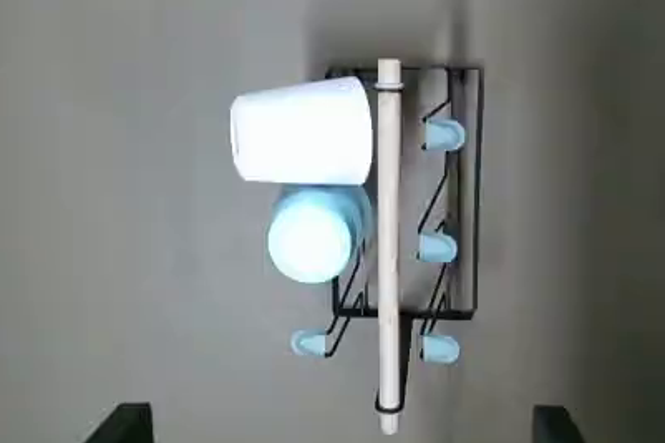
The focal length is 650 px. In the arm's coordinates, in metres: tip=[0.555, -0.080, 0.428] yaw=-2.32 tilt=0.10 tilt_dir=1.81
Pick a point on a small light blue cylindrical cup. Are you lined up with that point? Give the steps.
Small light blue cylindrical cup: pixel (320, 224)
Spot straight below the gripper: (396, 203)
Gap right in the picture ~ -0.050 m
Gap up in the picture ~ -0.018 m
Picture right, in the arm's axes = (cos(yaw), sin(yaw)) = (cos(-2.32), sin(-2.32)) = (-0.681, -0.732)
Picture up, in the arm's axes = (-sin(yaw), cos(yaw)) = (0.732, -0.681)
Move = gap right * picture right + gap up * picture up = -0.050 * (-0.681, -0.732) + (-0.018) * (0.732, -0.681) = (0.021, 0.049) m
Target = tip + move = (0.555, -0.080) + (0.021, 0.049) = (0.576, -0.031) m
Distance to move = sqrt(0.021**2 + 0.049**2) = 0.053 m
Lined up (within 0.02 m)? 0.053 >= 0.02, so no
